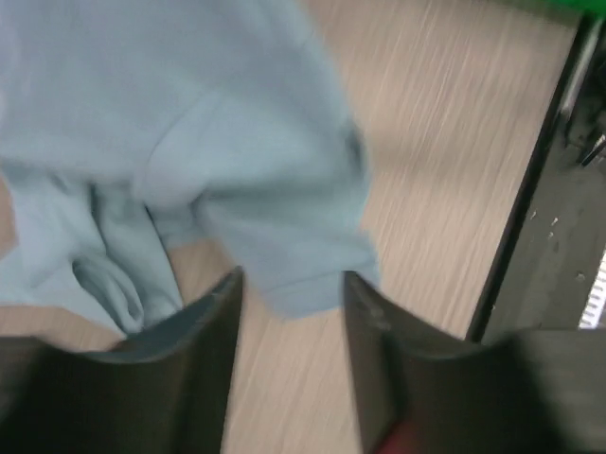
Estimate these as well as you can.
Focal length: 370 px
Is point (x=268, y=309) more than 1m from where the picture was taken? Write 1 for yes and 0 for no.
0
